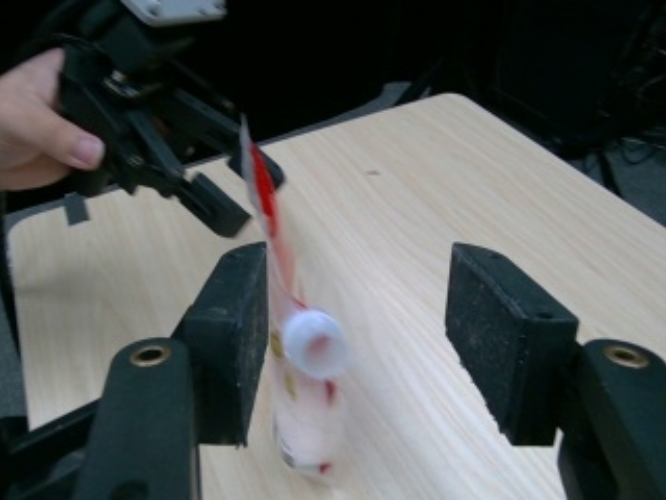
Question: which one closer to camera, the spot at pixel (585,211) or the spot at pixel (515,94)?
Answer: the spot at pixel (585,211)

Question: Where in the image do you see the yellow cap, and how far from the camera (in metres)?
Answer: No yellow cap in view, so I can't say.

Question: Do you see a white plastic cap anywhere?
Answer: yes

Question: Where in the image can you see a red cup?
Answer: I can't tell, because I don't see any red cup.

